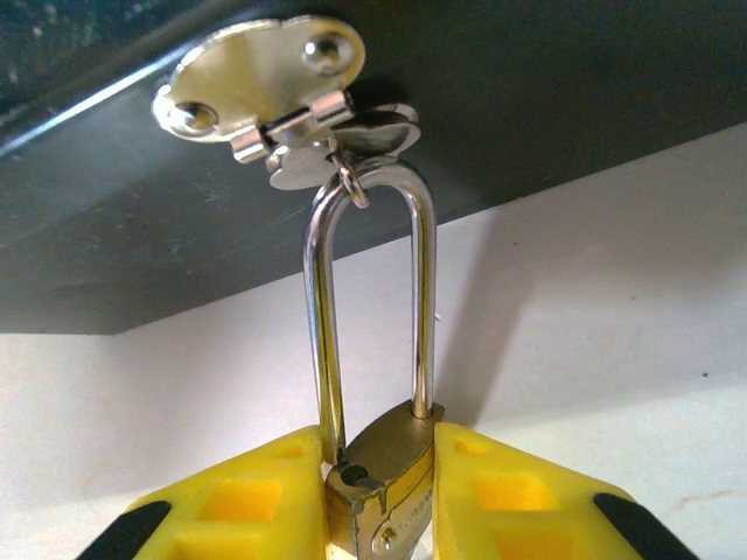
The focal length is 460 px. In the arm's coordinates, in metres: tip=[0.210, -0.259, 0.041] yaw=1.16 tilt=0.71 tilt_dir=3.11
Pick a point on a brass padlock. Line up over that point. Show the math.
Brass padlock: pixel (391, 467)
Going straight down, the gripper lands at: (382, 447)
Gap right in the image ≈ 0.004 m
Gap up in the image ≈ -0.002 m
Image right, in the arm's axes = (cos(yaw), sin(yaw)) = (cos(1.16), sin(1.16)) = (0.399, 0.917)
Image up, in the arm's axes = (-sin(yaw), cos(yaw)) = (-0.917, 0.399)
Move = gap right × image right + gap up × image up = 0.004 × (0.399, 0.917) + (-0.002) × (-0.917, 0.399) = (0.003, 0.003) m
New position = tip + move = (0.210, -0.259) + (0.003, 0.003) = (0.213, -0.256) m
Length of the move = √(0.003² + 0.003²) = 0.004 m
Lined up to begin with (within 0.02 m)? 0.004 < 0.02, so yes
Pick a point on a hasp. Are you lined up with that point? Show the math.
Hasp: pixel (263, 82)
Going straight down, the gripper lands at: (382, 447)
Gap right in the image ≈ 0.004 m
Gap up in the image ≈ 0.048 m
Image right, in the arm's axes = (cos(yaw), sin(yaw)) = (cos(1.16), sin(1.16)) = (0.399, 0.917)
Image up, in the arm's axes = (-sin(yaw), cos(yaw)) = (-0.917, 0.399)
Move = gap right × image right + gap up × image up = 0.004 × (0.399, 0.917) + 0.048 × (-0.917, 0.399) = (-0.042, 0.023) m
New position = tip + move = (0.210, -0.259) + (-0.042, 0.023) = (0.168, -0.236) m
Length of the move = √((-0.042)² + 0.023²) = 0.048 m
Lined up (within 0.02 m)? 0.048 ≥ 0.02, so no
